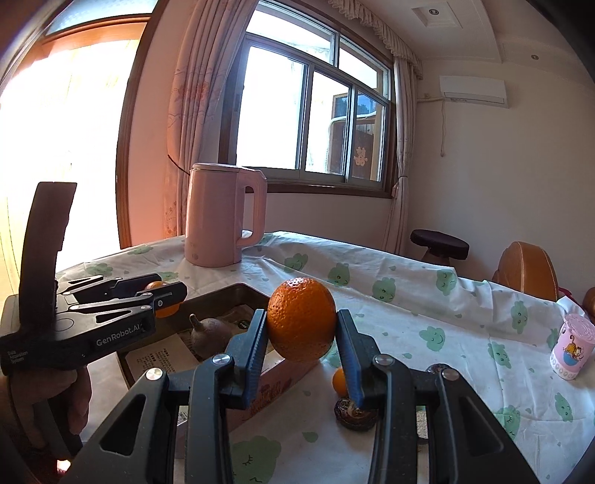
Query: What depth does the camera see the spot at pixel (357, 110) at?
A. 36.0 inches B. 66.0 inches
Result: B
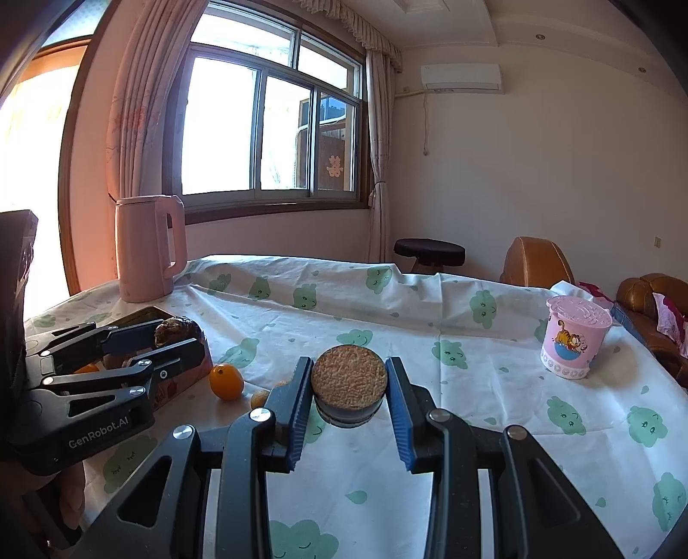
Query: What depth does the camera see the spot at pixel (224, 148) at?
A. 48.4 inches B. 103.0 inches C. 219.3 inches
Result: A
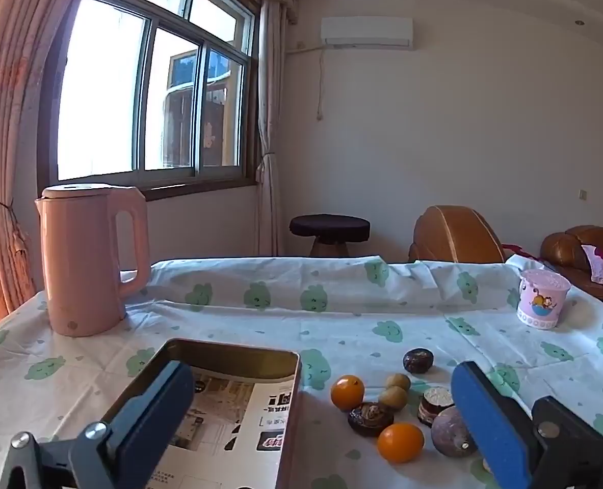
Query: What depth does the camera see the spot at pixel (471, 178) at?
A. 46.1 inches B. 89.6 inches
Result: B
